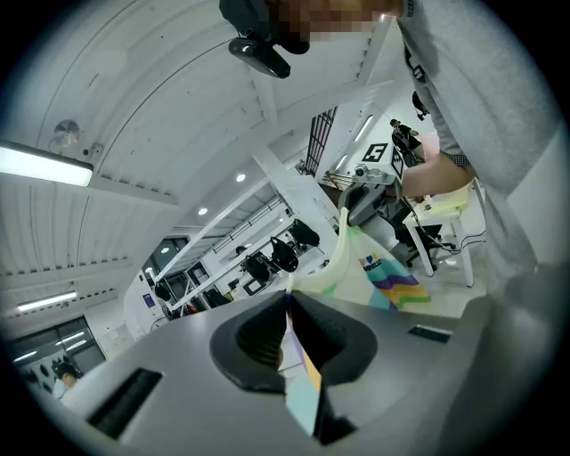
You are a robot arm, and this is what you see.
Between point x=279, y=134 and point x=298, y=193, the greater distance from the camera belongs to point x=279, y=134.
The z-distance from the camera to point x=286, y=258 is 3.4 ft.
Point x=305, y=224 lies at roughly 3.3 ft from the camera.
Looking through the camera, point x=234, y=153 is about 5.4 ft away.
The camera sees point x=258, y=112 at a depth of 4.6 ft.
